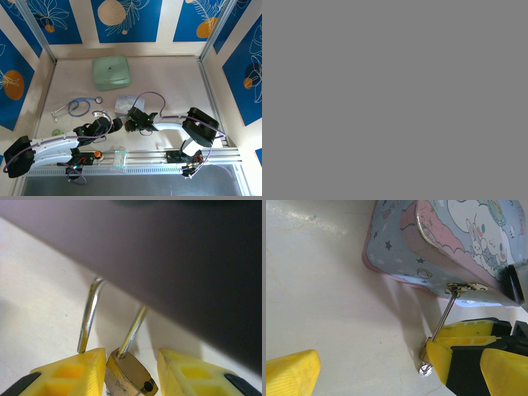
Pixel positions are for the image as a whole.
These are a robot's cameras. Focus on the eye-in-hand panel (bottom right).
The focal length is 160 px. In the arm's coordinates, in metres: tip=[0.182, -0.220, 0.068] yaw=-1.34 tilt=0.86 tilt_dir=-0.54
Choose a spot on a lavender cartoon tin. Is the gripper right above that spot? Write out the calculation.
Lavender cartoon tin: pixel (446, 236)
Spot straight below the gripper: (358, 345)
Gap right in the image ≈ 0.023 m
Gap up in the image ≈ 0.074 m
Image right, in the arm's axes = (cos(yaw), sin(yaw)) = (cos(-1.34), sin(-1.34)) = (0.229, -0.973)
Image up, in the arm's axes = (-sin(yaw), cos(yaw)) = (0.973, 0.229)
Move = gap right × image right + gap up × image up = 0.023 × (0.229, -0.973) + 0.074 × (0.973, 0.229) = (0.077, -0.005) m
Target = tip + move = (0.182, -0.220) + (0.077, -0.005) = (0.259, -0.225) m
Length of the move = √(0.077² + (-0.005)²) = 0.077 m
Lined up (within 0.02 m)? 0.077 ≥ 0.02, so no
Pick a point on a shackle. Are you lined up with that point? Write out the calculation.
Shackle: pixel (443, 318)
Spot straight below the gripper: (358, 345)
Gap right in the image ≈ 0.079 m
Gap up in the image ≈ 0.021 m
Image right, in the arm's axes = (cos(yaw), sin(yaw)) = (cos(-1.34), sin(-1.34)) = (0.229, -0.973)
Image up, in the arm's axes = (-sin(yaw), cos(yaw)) = (0.973, 0.229)
Move = gap right × image right + gap up × image up = 0.079 × (0.229, -0.973) + 0.021 × (0.973, 0.229) = (0.039, -0.072) m
Target = tip + move = (0.182, -0.220) + (0.039, -0.072) = (0.221, -0.292) m
Length of the move = √(0.039² + (-0.072)²) = 0.082 m
Lined up (within 0.02 m)? 0.082 ≥ 0.02, so no
